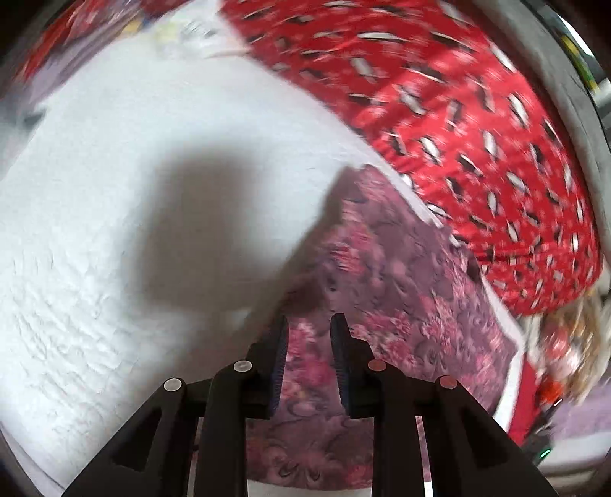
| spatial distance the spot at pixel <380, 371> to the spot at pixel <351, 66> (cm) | 39.4 |
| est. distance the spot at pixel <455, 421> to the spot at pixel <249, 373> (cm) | 7.0 |
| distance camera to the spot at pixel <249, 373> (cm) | 7.2 |
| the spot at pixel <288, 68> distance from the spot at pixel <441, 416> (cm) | 47.1 |
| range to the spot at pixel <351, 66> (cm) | 27.0 |
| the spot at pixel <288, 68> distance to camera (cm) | 31.3 |
